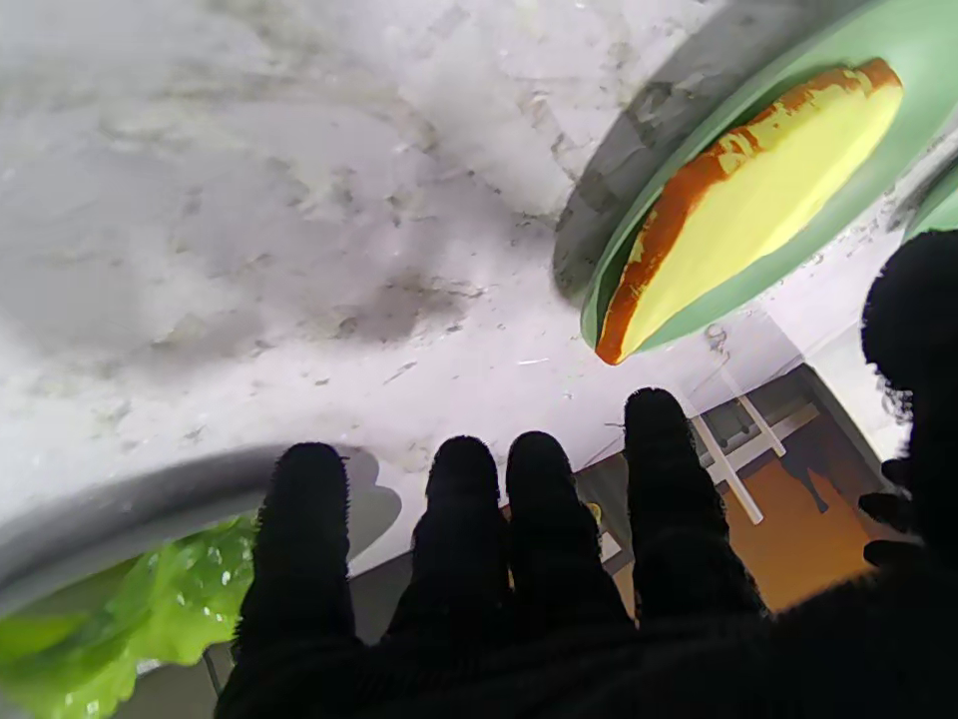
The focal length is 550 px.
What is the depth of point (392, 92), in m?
0.11
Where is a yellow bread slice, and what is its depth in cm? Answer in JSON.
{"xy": [712, 238], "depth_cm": 19.7}
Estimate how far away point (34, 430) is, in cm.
13.1
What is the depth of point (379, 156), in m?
0.12
